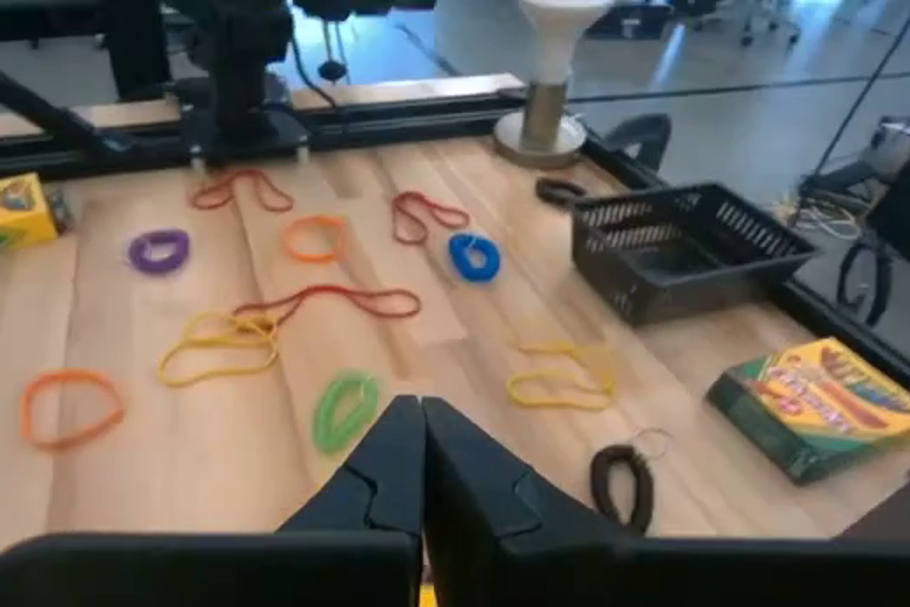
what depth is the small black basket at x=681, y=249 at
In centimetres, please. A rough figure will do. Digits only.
50
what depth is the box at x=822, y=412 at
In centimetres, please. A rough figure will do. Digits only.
33
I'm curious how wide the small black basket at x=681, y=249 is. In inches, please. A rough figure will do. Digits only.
6
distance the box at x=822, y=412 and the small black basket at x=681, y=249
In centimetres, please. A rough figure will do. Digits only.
21
